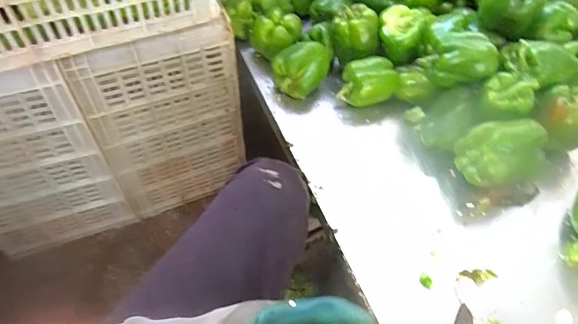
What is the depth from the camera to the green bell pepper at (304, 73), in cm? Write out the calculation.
Opposite edges: (270, 65), (330, 65)
Real size across the line of sight ≈ 10.6 cm
Size in the image = 330 - 270 = 60 px
Focal length ≈ 400 px
Distance from the camera = focal length * real size / size in the image = 400 * 10.6 / 60 = 70.7 cm
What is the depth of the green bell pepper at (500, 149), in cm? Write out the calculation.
Opposite edges: (454, 153), (544, 153)
Real size across the line of sight ≈ 13.6 cm
Size in the image = 544 - 454 = 90 px
Distance from the camera = focal length * real size / size in the image = 400 * 13.6 / 90 = 60.4 cm
